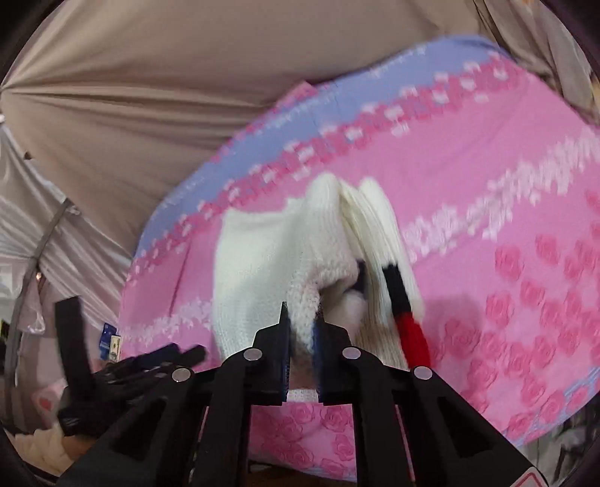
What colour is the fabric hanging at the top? Beige
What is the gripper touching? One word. Sweater
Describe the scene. A black two-fingered gripper reaches toward a folded white knitted garment with black and red bands. The garment lies on a pink floral cloth with a blue border. Beige fabric hangs behind it, with shiny silvery material at the left and another black gripper-like device at the lower left.
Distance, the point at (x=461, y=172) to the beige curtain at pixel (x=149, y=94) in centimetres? 80.9
